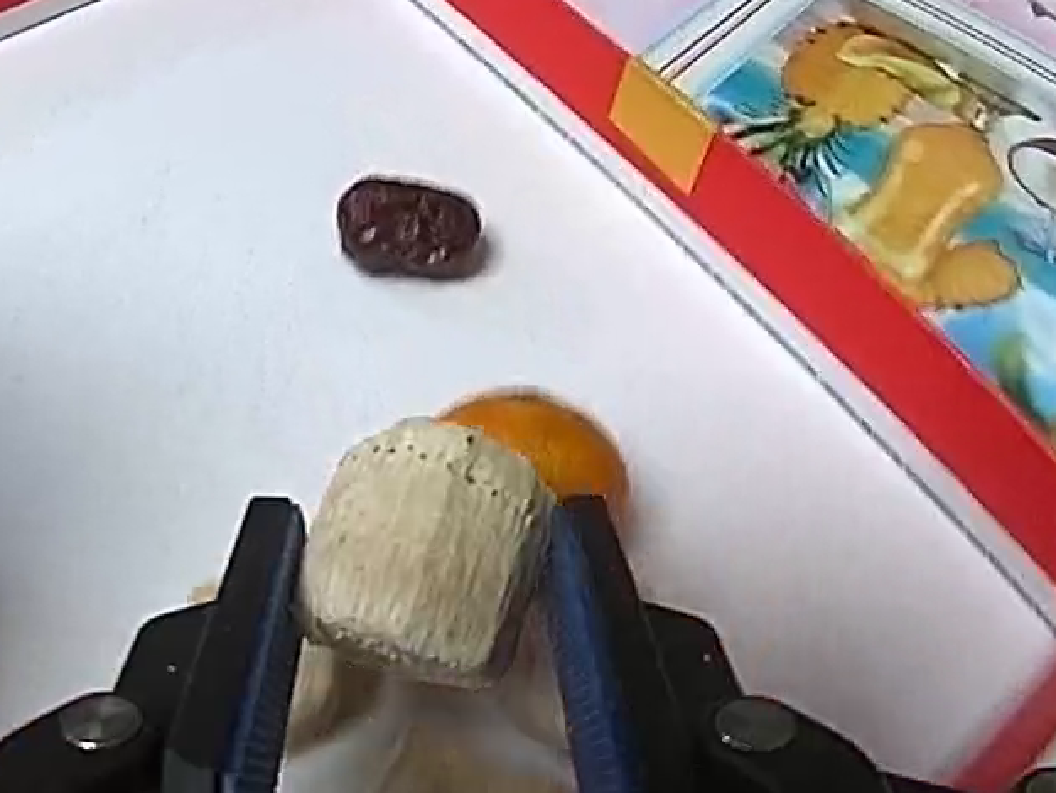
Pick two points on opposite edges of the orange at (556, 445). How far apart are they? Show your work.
Real size ≈ 2.5 cm
Edges: (481, 393), (626, 495)
Apparent size = √((626 − 481)² + (495 − 393)²) = 177 px
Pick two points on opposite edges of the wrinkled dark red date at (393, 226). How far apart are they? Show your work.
Real size ≈ 2.5 cm
Edges: (338, 223), (481, 232)
Apparent size = √((481 − 338)² + (232 − 223)²) = 143 px
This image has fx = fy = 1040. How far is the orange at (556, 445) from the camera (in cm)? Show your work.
Distance = focal length × real size ÷ apparent size = 1040 × 2.5 ÷ 177 = 14.7 cm
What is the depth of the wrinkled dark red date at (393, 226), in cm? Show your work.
Distance = focal length × real size ÷ apparent size = 1040 × 2.5 ÷ 143 = 18.2 cm
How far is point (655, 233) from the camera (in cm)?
19.7
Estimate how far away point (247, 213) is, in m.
0.201
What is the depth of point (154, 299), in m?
0.187
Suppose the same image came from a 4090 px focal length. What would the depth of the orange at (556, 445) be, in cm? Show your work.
Distance = focal length × real size ÷ apparent size = 4090 × 2.5 ÷ 177 = 57.8 cm
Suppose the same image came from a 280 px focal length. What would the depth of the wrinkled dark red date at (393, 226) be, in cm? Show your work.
Distance = focal length × real size ÷ apparent size = 280 × 2.5 ÷ 143 = 4.9 cm
